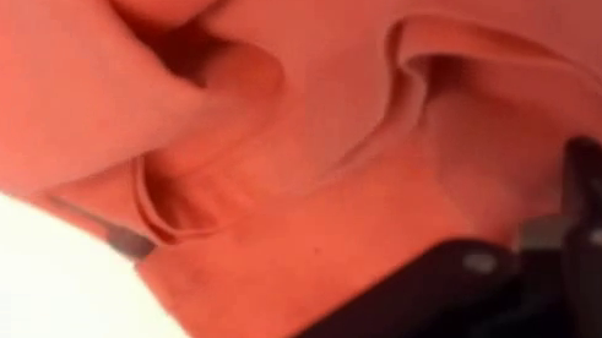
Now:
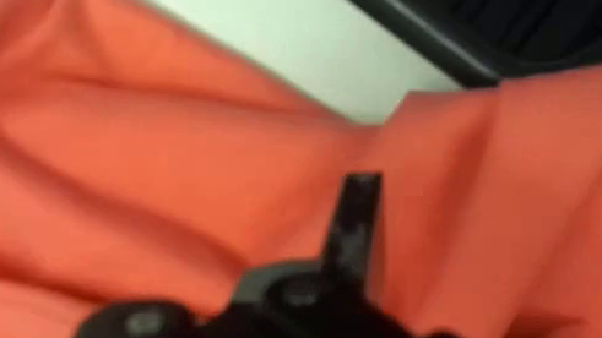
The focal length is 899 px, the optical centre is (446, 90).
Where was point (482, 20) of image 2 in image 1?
out of view
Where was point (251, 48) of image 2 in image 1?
out of view
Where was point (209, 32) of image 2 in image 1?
out of view
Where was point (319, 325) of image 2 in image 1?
on the gripper
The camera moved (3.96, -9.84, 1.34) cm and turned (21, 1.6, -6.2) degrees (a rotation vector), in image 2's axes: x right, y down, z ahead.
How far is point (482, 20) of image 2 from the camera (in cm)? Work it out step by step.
Match in image 1: out of view, so can't triangulate
Depth ≈ 28.3 cm
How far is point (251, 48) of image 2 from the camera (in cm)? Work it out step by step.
Match in image 1: out of view, so can't triangulate
Depth ≈ 28.0 cm
